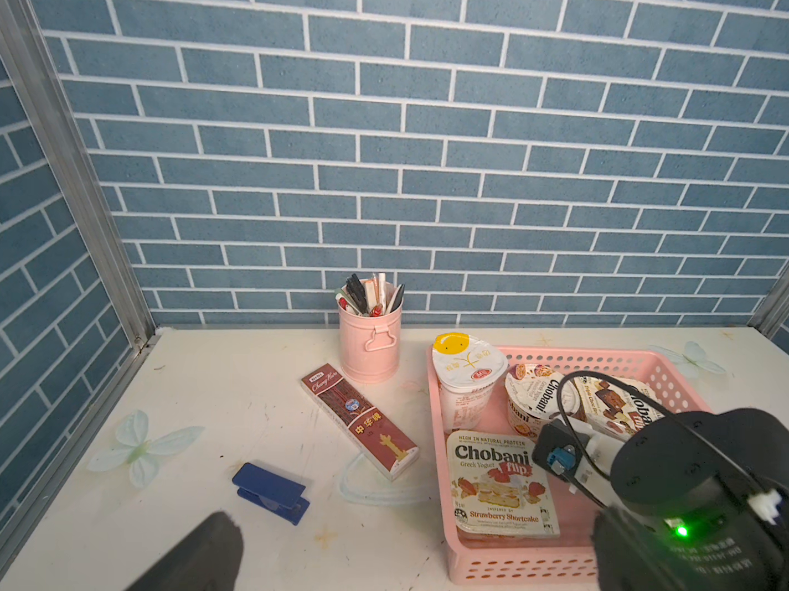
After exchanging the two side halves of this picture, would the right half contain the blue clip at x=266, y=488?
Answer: Yes.
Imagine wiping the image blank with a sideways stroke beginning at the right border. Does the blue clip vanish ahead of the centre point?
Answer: No.
